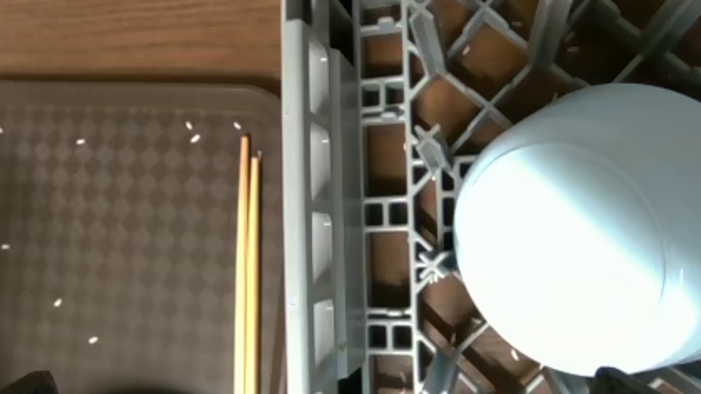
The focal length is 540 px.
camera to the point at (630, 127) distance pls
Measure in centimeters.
18.7
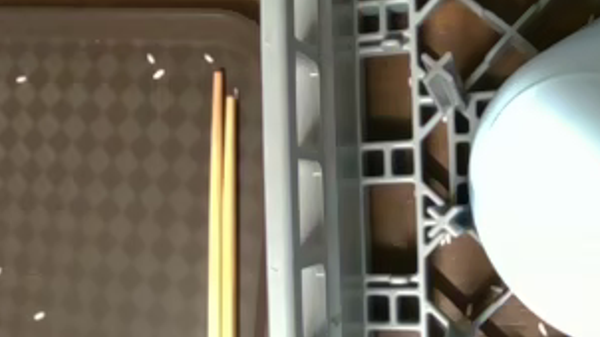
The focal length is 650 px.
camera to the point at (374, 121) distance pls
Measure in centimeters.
30.8
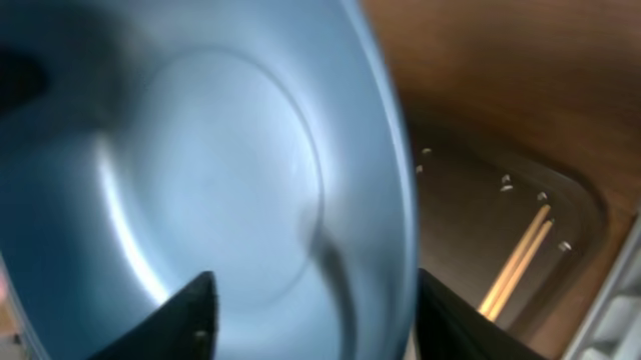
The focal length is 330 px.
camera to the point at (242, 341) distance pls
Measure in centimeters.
13.8
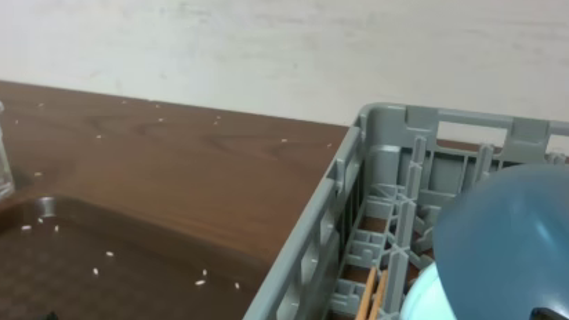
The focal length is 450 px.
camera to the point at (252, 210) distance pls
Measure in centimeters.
45.2
